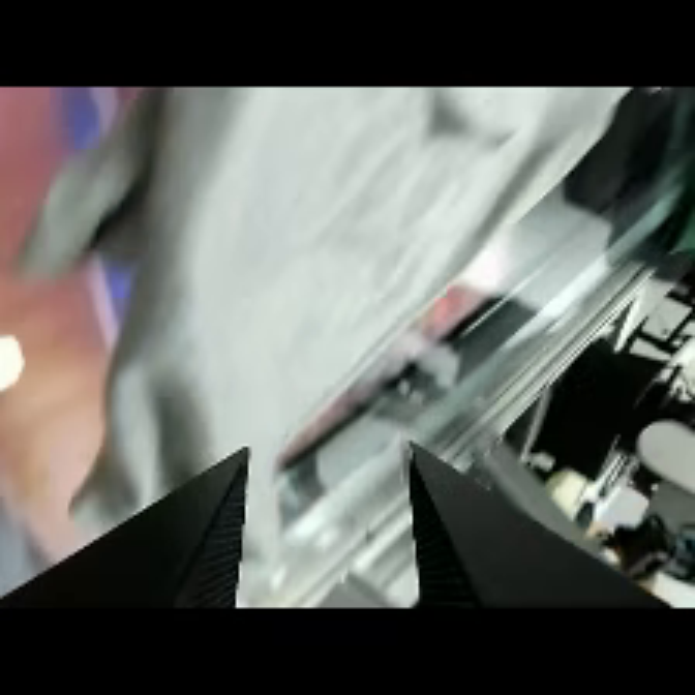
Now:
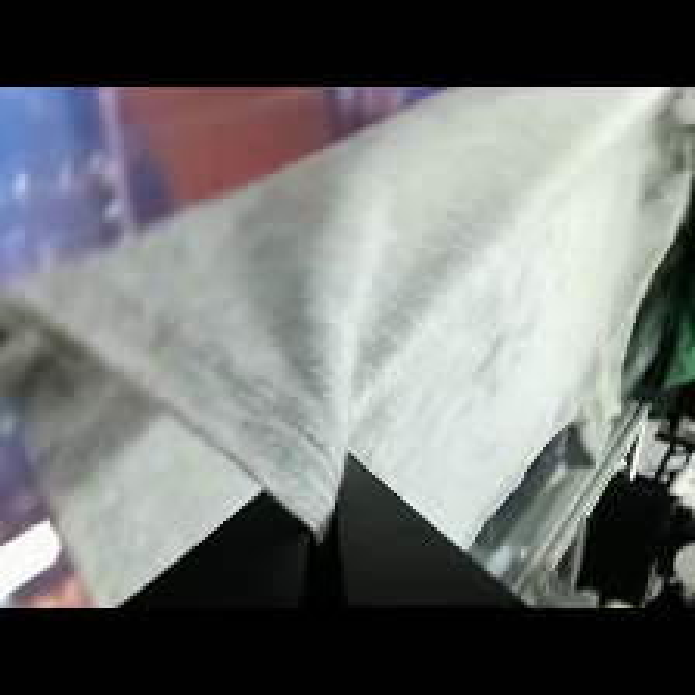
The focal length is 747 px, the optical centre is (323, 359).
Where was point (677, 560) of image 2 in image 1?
[641, 437]
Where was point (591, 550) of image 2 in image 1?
[551, 418]
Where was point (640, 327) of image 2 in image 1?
[658, 177]
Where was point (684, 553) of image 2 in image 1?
[648, 431]
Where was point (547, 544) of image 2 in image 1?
[499, 407]
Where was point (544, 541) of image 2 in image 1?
[498, 403]
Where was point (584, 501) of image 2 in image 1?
[551, 366]
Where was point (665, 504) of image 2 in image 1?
[644, 378]
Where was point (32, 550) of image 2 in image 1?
out of view
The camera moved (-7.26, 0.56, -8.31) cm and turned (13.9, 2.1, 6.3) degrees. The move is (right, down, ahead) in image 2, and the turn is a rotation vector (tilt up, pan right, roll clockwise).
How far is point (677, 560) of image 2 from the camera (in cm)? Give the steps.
In image 1: (641, 437)
Lens distortion: small
With the camera's turn undone = (641, 437) rotated by (-13.9, -2.1, -6.3) degrees = (641, 589)
Disparity in x = 641 - 677 = -36 px
Pixels from centre = 641 - 323 = 318 px
Depth = (focal length × move right - pixels from centre × move ahead) / disparity = (747 × (-7.26) - 318 × (-8.31)) / (-36) = (-5423.22 - (-2642.58)) / (-36) = -2780.64 / (-36) = 77.2 cm
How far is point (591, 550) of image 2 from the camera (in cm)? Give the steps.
In image 1: (551, 418)
Lens distortion: small
With the camera's turn undone = (551, 418) rotated by (-13.9, -2.1, -6.3) degrees = (547, 580)
Disparity in x = 547 - 591 = -44 px
Pixels from centre = 547 - 323 = 224 px
Depth = (focal length × move right - pixels from centre × move ahead) / disparity = (747 × (-7.26) - 224 × (-8.31)) / (-44) = (-5423.22 - (-1861.44)) / (-44) = -3561.78 / (-44) = 80.9 cm
